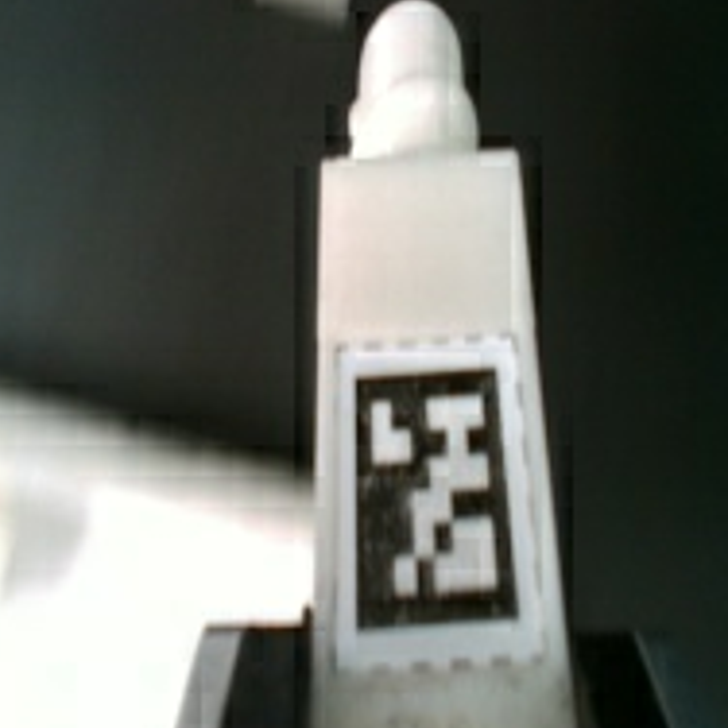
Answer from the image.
In three-dimensional space, how far apart are the spot at (226, 571) and the spot at (230, 172) (cm)? Tell me briefly. I get 7.3 cm.
What's the straight distance from the spot at (311, 60) over to the spot at (218, 9) (cm)? Tell me briefly. ~3.2 cm
Find the real distance, not the image one, between the spot at (44, 540) and the spot at (644, 439). I need it in cm. Tell me briefly. Estimated: 19.6 cm.
Guess how far the spot at (218, 9) is from the lens. I need it in cm. Tell me briefly. About 20.4 cm.
